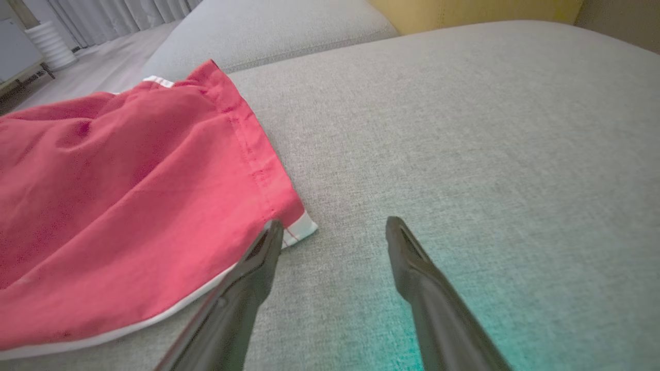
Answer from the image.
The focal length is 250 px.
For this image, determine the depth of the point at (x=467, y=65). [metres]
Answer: 0.224 metres
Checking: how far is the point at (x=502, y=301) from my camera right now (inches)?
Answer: 3.9 inches
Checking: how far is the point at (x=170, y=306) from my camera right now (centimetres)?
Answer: 11.0 centimetres
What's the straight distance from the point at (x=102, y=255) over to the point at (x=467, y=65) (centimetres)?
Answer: 29.5 centimetres
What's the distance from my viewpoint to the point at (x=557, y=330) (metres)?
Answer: 0.091 metres
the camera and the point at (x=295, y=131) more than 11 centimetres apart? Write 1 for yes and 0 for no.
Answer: 1
